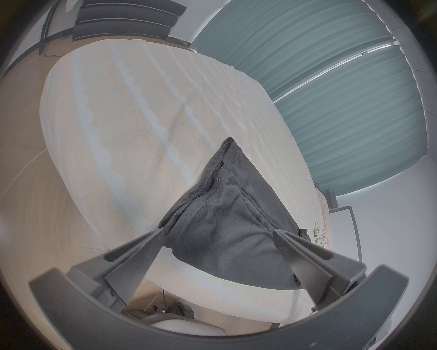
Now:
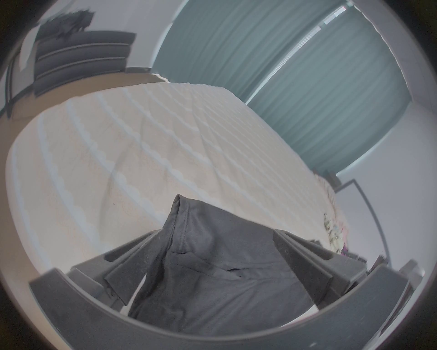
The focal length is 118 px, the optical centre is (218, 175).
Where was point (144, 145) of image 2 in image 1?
[205, 97]
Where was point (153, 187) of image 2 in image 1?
[210, 126]
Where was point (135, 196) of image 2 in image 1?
[198, 126]
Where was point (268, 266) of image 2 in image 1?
[275, 223]
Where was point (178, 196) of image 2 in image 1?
[229, 138]
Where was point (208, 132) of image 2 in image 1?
[246, 110]
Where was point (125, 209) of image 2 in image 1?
[190, 130]
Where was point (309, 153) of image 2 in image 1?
[317, 167]
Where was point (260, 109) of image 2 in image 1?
[284, 112]
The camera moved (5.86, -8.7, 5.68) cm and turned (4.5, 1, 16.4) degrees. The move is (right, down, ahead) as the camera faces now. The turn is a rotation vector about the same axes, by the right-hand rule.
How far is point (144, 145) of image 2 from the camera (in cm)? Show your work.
Same point in image 1: (205, 97)
Lens distortion: too large to triangulate
Estimated depth ≈ 20.0 cm
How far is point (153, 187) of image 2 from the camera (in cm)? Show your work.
Same point in image 1: (210, 126)
Lens distortion: too large to triangulate
Estimated depth ≈ 17.0 cm
